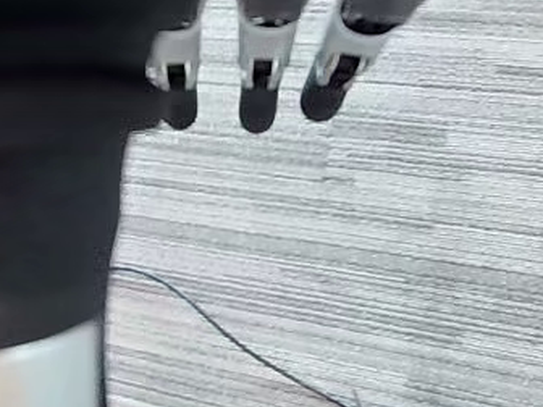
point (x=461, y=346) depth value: 56.6 centimetres
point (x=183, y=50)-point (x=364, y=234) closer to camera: Point (x=183, y=50)
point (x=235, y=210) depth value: 61.8 centimetres
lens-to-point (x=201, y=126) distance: 65.0 centimetres
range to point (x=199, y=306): 58.9 centimetres
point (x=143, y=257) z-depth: 61.0 centimetres
